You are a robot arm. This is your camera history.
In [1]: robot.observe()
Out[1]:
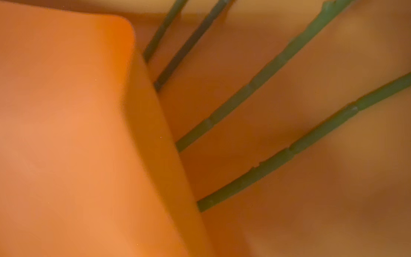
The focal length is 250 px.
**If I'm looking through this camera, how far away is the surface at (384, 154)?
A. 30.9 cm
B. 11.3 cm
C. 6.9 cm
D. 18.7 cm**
B.

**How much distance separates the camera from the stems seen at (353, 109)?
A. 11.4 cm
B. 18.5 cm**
A.

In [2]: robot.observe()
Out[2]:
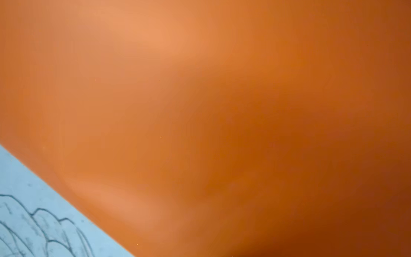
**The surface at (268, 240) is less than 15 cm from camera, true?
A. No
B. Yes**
B.

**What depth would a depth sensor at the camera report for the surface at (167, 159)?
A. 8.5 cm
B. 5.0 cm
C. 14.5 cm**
A.

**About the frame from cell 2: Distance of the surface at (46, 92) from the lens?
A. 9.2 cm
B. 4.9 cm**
A.

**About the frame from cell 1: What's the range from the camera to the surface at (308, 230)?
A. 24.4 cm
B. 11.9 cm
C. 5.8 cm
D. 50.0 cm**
B.

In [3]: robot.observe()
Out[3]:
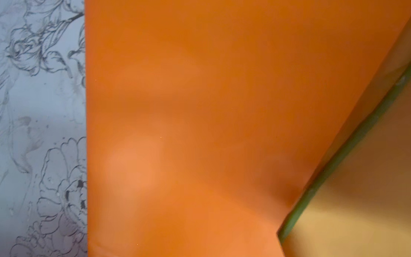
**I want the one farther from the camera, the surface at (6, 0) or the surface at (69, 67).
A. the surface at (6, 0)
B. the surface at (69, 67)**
A.

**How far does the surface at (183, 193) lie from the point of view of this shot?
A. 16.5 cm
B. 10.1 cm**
A.

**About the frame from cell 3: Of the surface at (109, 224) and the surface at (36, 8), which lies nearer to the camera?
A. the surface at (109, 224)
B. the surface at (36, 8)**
A.

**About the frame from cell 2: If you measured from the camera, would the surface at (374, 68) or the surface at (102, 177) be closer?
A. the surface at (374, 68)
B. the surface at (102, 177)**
A.

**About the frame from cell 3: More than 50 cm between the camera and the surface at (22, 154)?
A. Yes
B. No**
B.

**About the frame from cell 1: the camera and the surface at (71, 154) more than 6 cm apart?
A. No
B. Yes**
B.

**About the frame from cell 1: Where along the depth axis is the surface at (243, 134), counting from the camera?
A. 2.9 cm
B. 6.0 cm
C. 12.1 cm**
C.

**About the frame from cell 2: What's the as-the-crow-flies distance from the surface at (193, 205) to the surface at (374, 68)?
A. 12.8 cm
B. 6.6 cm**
B.

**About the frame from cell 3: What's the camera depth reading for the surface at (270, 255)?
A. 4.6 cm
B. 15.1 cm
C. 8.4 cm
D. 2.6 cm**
B.

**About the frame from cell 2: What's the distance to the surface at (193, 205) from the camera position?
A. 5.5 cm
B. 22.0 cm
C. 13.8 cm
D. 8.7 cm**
D.

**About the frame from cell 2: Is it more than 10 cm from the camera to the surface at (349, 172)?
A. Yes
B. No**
B.

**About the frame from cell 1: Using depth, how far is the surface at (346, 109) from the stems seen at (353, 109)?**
0.3 cm

